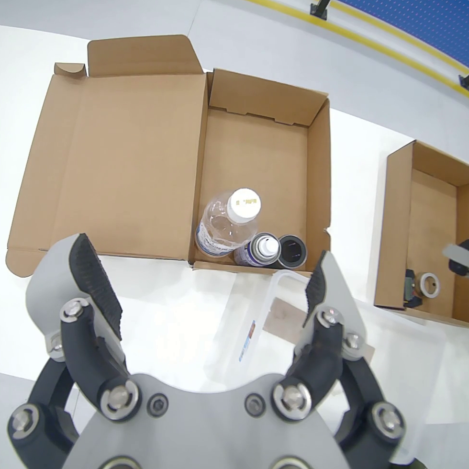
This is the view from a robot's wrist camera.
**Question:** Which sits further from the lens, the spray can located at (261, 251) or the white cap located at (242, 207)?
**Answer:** spray can

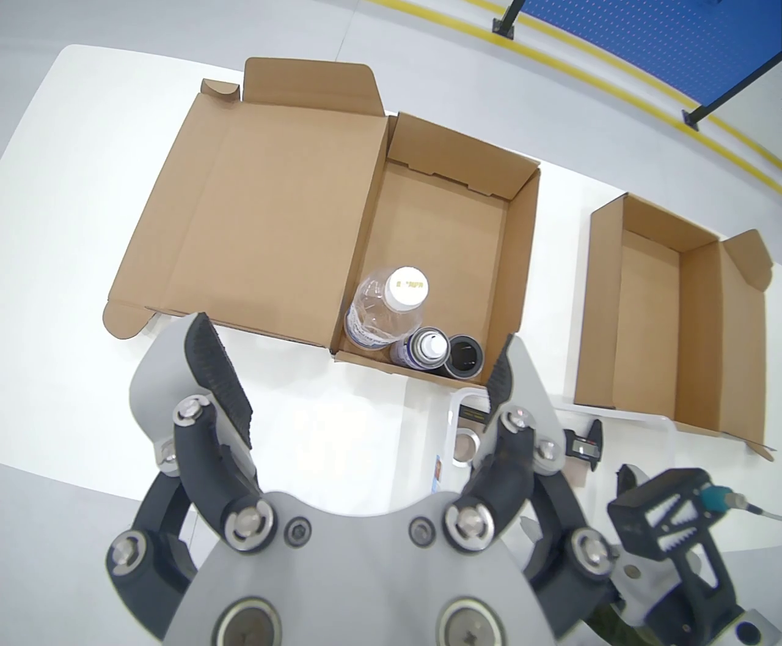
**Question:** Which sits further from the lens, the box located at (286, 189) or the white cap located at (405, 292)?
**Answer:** box

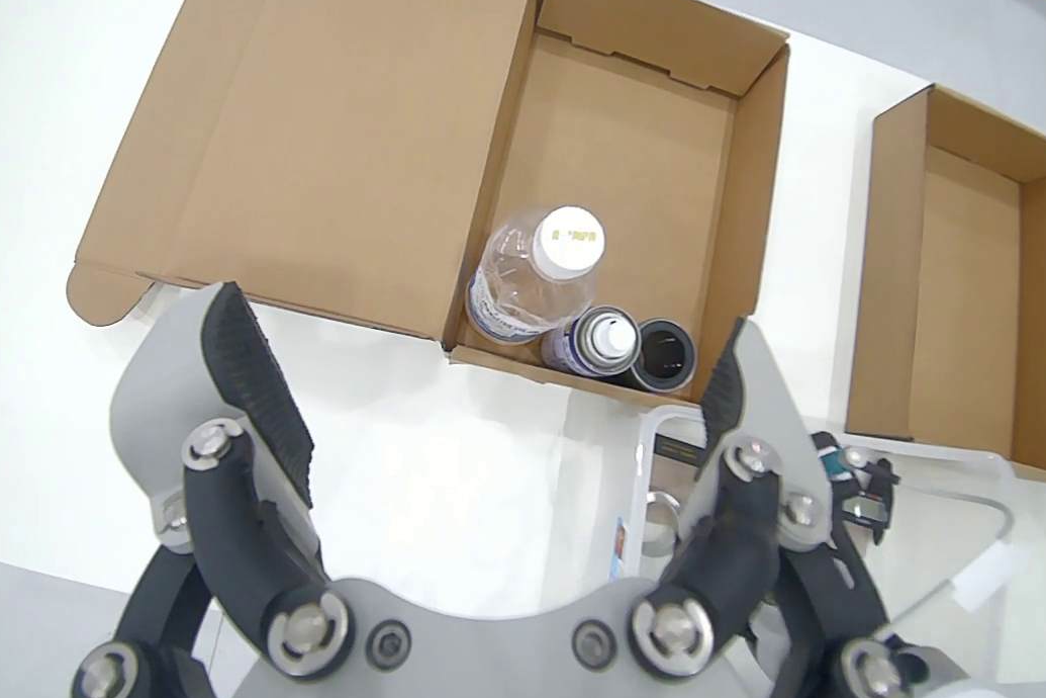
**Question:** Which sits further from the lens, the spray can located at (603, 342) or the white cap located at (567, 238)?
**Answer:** spray can

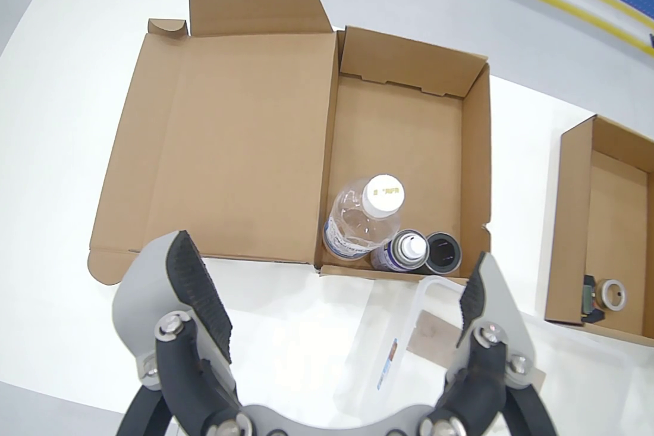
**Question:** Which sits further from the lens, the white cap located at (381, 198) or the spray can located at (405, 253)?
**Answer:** spray can

